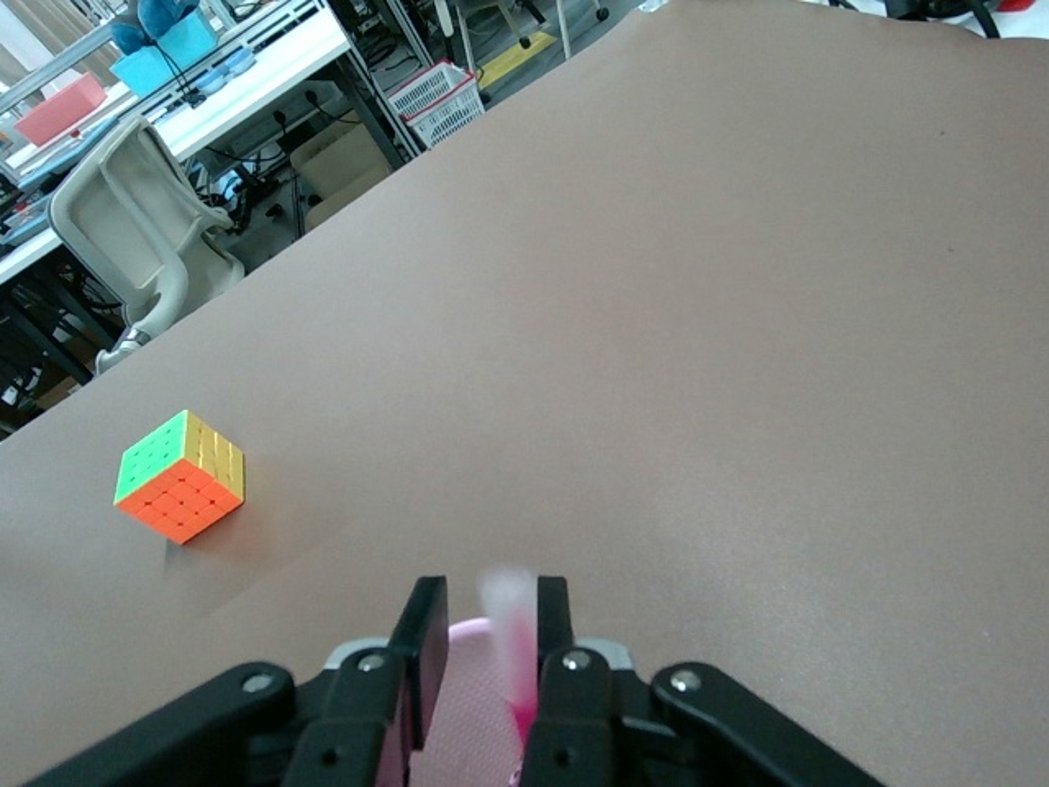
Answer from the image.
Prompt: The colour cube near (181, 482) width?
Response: Best guess: 8.5 centimetres.

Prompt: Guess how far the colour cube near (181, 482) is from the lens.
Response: That's 43.9 centimetres.

